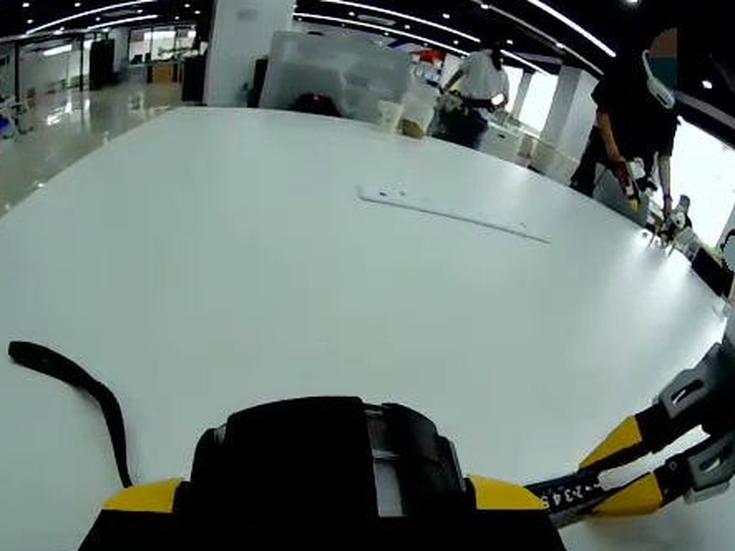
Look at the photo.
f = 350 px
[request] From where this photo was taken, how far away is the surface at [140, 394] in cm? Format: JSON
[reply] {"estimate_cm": 15.6}
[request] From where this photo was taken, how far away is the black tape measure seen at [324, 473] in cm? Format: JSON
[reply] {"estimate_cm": 7.0}
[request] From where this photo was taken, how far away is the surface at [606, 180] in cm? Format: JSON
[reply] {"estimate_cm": 115.7}
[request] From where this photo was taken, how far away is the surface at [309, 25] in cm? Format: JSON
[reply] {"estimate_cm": 510.4}
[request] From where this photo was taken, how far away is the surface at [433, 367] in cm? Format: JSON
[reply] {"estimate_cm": 22.9}
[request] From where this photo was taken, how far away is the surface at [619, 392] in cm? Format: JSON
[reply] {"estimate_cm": 25.7}
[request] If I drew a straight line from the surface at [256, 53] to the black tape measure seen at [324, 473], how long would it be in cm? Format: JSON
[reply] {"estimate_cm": 493.8}
